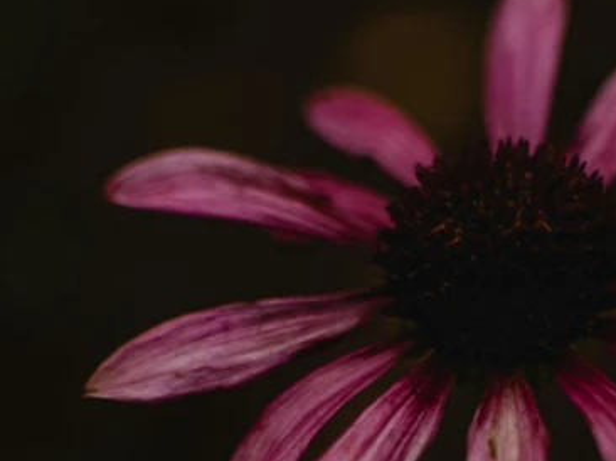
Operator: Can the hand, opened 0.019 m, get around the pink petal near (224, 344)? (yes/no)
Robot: Yes
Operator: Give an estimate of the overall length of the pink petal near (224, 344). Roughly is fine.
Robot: 0.04 m end to end.
